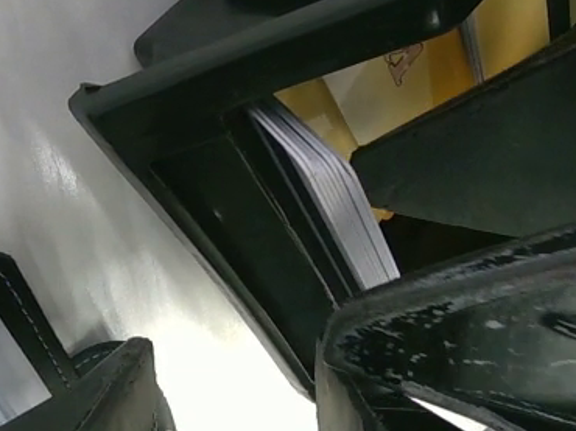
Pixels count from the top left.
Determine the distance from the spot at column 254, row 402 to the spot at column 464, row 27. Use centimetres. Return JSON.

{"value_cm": 14.0}

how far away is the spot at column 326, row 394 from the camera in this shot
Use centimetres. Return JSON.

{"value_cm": 12.8}

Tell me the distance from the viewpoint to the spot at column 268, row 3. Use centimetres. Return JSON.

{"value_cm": 12.0}

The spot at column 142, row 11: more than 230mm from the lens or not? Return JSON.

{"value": false}

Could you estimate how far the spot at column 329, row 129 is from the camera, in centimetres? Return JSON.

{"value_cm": 16.3}

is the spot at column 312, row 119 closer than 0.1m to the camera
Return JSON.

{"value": false}

